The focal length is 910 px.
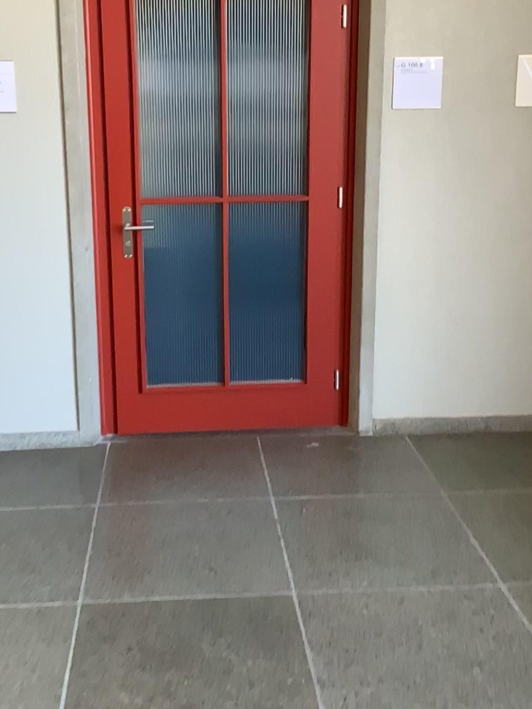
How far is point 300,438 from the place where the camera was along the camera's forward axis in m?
4.30

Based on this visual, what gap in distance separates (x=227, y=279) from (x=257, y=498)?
3.39 feet

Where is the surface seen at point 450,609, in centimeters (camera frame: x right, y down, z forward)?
(57, 79, 295)

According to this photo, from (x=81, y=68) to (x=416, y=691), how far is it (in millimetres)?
2685

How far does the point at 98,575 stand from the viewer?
3112mm

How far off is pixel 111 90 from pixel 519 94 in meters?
1.78

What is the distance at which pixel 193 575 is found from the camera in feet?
10.3

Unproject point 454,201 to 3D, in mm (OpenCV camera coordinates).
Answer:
(845, -682, 4080)

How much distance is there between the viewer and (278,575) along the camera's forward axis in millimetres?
3133

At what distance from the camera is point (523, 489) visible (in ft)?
12.4

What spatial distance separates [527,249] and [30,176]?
2245mm

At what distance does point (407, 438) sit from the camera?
4294mm

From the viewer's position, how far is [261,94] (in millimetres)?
3930

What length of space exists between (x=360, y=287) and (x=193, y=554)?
149 cm

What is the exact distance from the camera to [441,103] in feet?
12.9

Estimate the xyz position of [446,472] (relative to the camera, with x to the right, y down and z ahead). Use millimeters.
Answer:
(759, 493, 3939)

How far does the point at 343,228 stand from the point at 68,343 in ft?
4.38

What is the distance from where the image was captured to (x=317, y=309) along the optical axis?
4192mm
